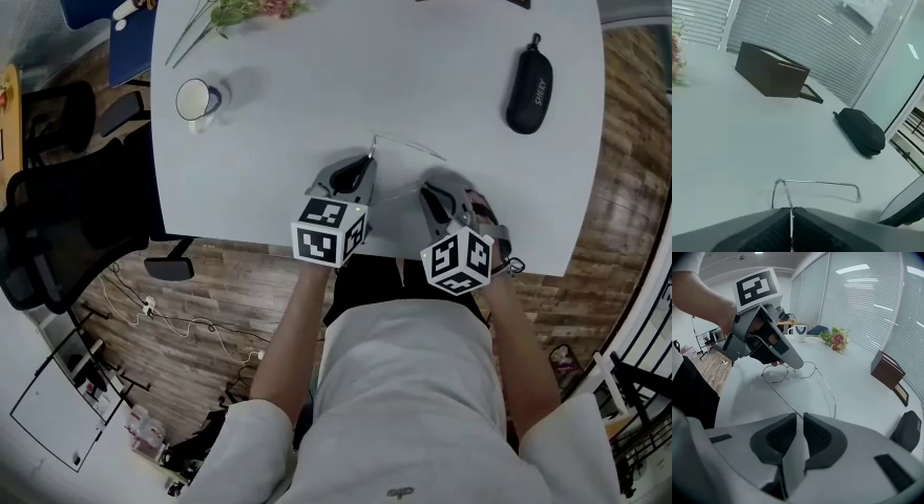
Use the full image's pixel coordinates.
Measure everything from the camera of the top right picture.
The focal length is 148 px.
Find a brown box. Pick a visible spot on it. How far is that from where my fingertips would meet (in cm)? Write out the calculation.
Where the fingertips would meet: at (800, 204), depth ≈ 11.0 cm
Brown box: at (770, 71), depth ≈ 34.4 cm
Forward = object depth − fingertip depth = 34.4 − 11.0 = 23.4 cm
Right of the fingertips ≈ -5.7 cm
Down from the fingertips ≈ -21.1 cm
Total distance = √(forward² + right² + down²) = √(23.4² + (-5.7)² + (-21.1)²) = 32.0 cm
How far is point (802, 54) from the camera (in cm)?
83.4
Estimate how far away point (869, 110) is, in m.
1.41
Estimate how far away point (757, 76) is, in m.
0.38
